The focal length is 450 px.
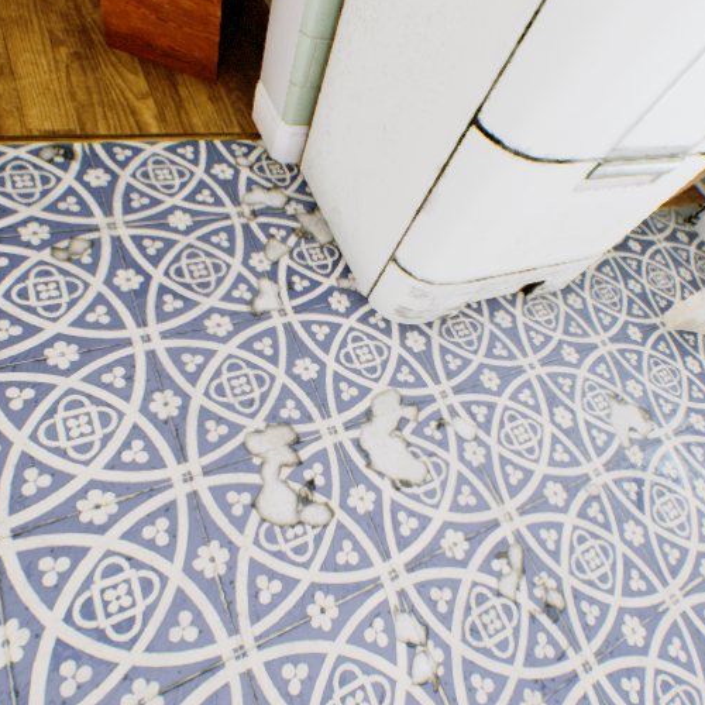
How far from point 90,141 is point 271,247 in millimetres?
747

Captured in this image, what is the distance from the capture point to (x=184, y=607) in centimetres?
102

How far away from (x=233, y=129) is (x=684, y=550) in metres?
2.34

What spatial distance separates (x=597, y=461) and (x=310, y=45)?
5.73ft

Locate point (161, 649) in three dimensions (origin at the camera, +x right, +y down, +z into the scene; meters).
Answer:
(-0.44, 0.68, 0.97)

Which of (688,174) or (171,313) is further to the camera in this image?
(688,174)

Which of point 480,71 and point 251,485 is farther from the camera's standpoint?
point 251,485

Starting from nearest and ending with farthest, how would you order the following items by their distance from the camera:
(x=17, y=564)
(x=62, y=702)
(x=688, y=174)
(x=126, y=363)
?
(x=62, y=702), (x=17, y=564), (x=126, y=363), (x=688, y=174)

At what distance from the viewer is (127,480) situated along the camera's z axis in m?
1.12

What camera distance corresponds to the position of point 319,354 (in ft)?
4.93

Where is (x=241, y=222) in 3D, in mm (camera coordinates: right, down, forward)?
(-412, -476, 1676)

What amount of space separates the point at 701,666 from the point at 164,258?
214 centimetres

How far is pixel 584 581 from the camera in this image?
1.41 metres

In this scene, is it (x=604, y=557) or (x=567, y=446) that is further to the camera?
(x=567, y=446)

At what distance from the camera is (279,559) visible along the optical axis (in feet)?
3.77

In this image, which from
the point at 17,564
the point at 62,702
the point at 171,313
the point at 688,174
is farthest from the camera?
the point at 688,174

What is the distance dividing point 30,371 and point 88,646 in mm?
703

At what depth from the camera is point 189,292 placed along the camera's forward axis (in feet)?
4.77

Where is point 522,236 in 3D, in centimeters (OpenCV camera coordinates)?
(51, -35, 142)

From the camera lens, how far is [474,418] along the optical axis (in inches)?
62.3

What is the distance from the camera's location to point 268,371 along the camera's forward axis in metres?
1.41

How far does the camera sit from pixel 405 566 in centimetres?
125

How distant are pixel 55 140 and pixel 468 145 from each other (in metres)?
1.41
